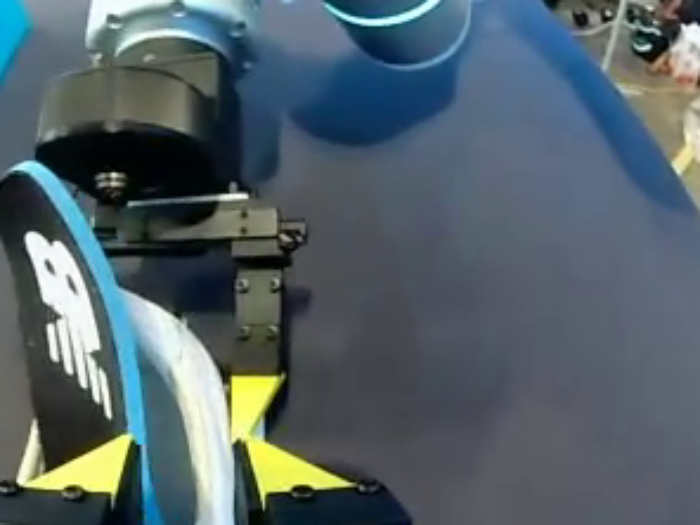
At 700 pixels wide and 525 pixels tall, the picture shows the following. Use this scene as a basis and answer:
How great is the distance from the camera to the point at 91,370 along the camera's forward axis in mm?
119

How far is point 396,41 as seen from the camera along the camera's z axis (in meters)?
0.309

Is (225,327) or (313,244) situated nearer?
(225,327)

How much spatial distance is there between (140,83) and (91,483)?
135mm

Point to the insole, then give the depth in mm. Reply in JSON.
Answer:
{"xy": [65, 320], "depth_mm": 124}

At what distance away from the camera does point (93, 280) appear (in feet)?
0.369

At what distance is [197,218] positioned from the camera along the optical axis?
0.209 m

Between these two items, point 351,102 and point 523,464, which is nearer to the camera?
point 523,464

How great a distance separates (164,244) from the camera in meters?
0.211

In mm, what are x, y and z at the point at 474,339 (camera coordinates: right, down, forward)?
(74, 43, 284)

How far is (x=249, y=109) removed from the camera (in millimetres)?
385

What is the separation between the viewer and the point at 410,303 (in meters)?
0.294

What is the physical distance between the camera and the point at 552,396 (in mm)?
267

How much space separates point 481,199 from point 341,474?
204 mm

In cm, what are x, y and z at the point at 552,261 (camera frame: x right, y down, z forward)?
(13.8, 0.0, 31.8)

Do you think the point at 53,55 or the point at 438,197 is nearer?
the point at 438,197

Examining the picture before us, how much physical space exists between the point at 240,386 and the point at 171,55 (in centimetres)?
15.3

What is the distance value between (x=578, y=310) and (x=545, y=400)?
0.216 ft
